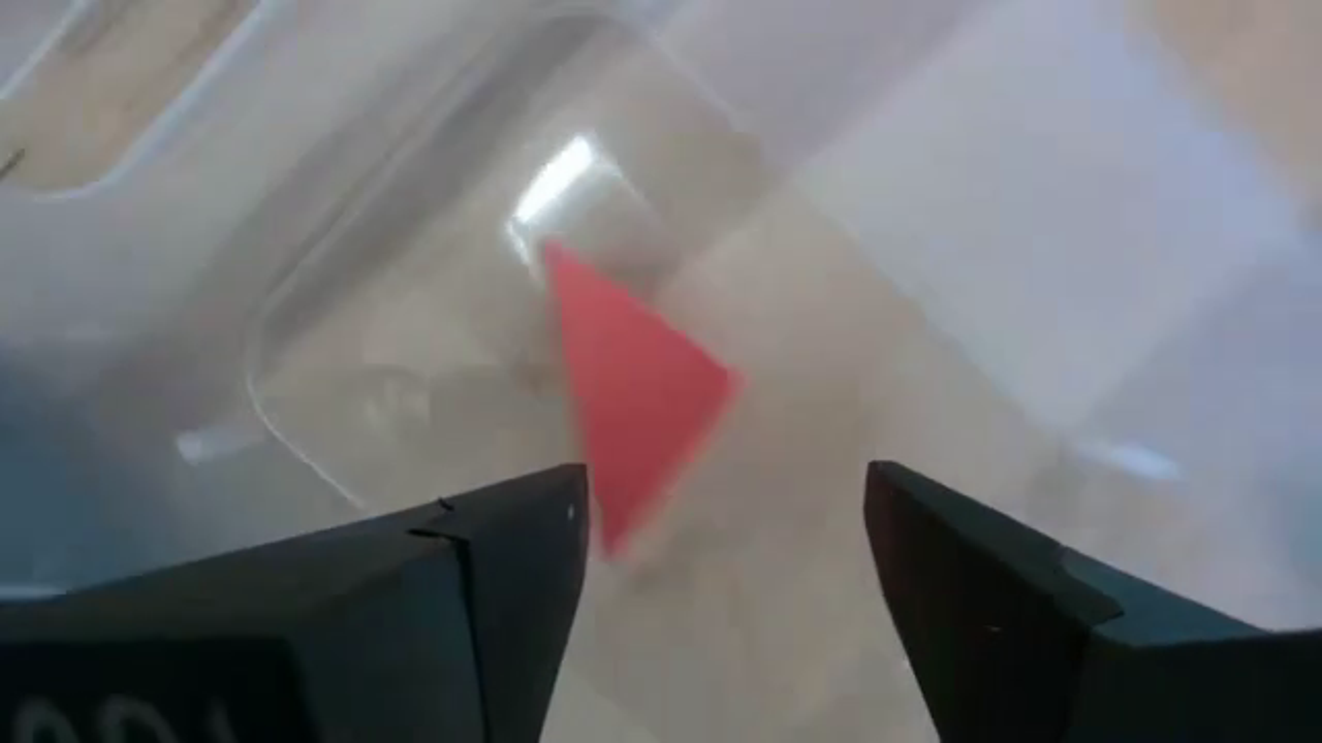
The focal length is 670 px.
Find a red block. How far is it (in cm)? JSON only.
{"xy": [649, 384], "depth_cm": 14.9}
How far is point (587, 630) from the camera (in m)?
0.153
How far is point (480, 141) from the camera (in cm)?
14.1
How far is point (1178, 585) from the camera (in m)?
0.161
